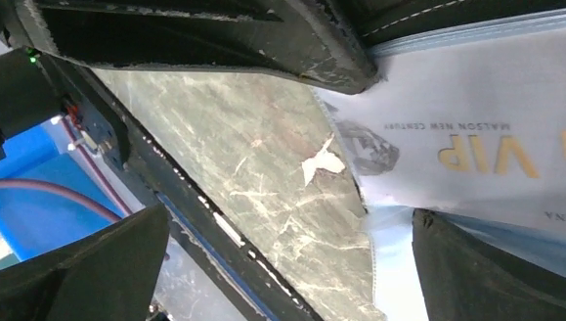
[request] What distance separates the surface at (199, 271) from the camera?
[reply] Depth: 16.1 inches.
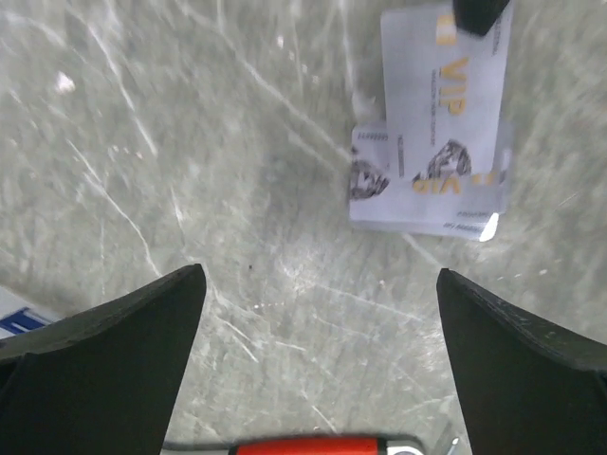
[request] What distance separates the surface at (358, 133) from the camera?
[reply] Depth: 9.1 inches.
